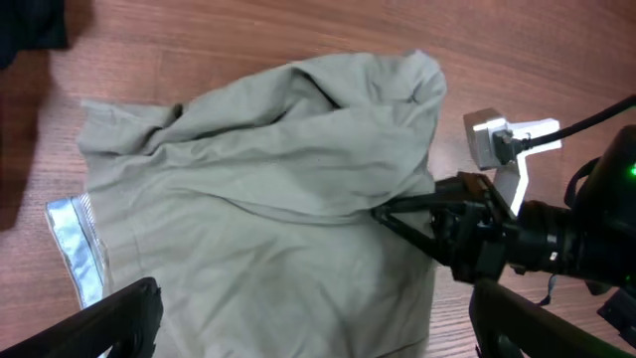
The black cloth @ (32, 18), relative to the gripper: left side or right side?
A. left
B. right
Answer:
A
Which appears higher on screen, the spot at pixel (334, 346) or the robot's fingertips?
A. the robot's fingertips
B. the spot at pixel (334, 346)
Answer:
A
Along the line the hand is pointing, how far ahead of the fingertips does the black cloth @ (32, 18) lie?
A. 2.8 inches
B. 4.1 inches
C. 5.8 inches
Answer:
C
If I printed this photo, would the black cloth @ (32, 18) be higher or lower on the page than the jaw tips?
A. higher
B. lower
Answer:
A
